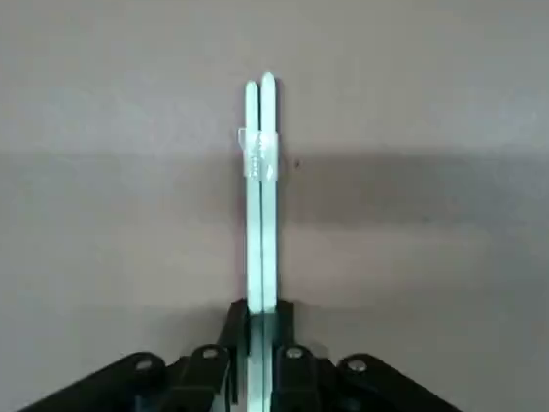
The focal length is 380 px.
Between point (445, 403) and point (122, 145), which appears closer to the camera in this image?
point (445, 403)

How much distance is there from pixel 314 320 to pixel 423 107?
0.320 ft

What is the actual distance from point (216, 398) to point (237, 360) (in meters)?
0.04

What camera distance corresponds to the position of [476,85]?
145 mm

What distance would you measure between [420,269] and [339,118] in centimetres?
7.1

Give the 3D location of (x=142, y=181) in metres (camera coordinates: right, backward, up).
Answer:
(-0.054, -0.156, 0.010)

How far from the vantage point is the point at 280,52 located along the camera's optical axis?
0.15m

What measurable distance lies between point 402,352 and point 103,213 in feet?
0.46

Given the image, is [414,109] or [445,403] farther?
[414,109]

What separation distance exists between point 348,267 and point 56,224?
0.12m

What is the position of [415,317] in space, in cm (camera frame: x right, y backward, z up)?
(5.9, -15.7, -4.7)

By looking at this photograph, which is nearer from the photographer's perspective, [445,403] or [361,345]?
[445,403]

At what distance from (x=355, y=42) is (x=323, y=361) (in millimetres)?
117

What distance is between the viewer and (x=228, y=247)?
0.515ft

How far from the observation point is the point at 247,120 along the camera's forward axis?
0.15 metres

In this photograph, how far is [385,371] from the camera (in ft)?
0.33

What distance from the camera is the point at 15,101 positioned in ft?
0.51

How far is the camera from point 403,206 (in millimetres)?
152

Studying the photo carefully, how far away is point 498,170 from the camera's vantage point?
14.9 centimetres

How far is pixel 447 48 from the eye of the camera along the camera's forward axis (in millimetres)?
144

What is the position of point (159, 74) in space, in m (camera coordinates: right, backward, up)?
(-0.046, -0.150, 0.053)
